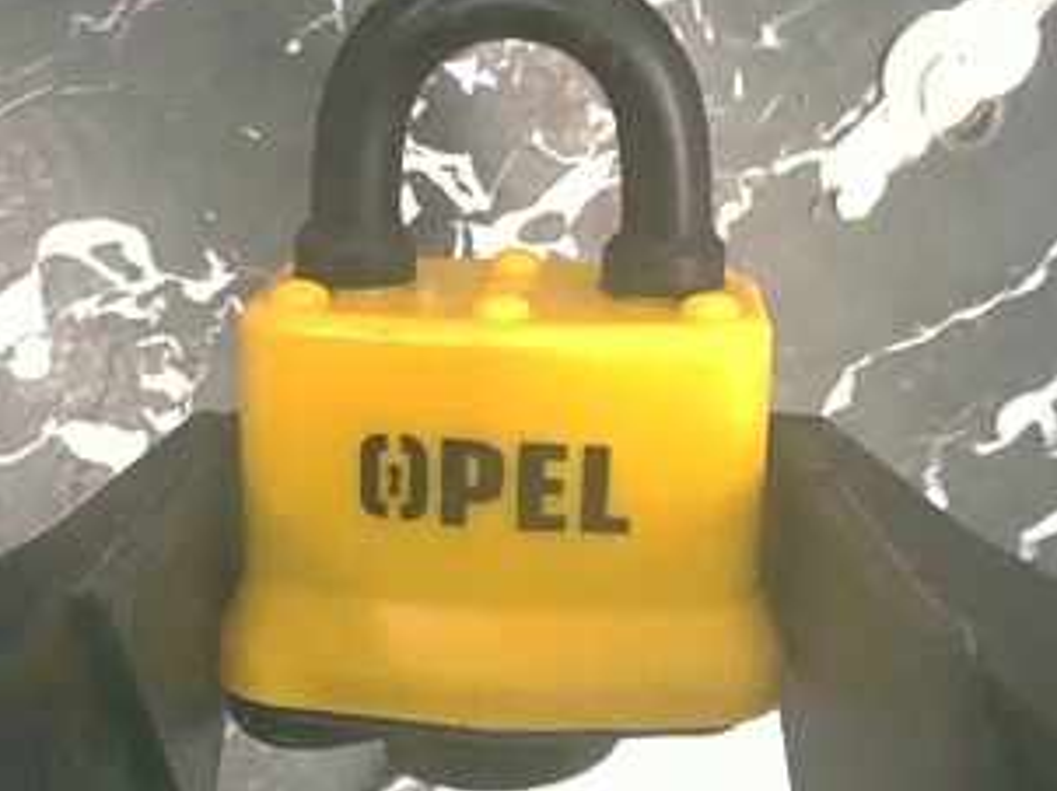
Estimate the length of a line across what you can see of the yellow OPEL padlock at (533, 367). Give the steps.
Actual size ≈ 4.4 cm
Endpoints: (243, 367), (771, 367)
Size in pixels = 771 - 243 = 528 px
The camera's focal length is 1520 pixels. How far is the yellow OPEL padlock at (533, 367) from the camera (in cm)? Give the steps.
Depth = focal length * actual size / size in pixels = 1520 * 4.4 / 528 = 12.7 cm
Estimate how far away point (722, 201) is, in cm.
29.4
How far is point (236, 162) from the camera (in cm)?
28.4
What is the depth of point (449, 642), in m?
0.12
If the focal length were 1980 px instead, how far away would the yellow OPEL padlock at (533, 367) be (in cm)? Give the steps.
Depth = focal length * actual size / size in pixels = 1980 * 4.4 / 528 = 16.5 cm
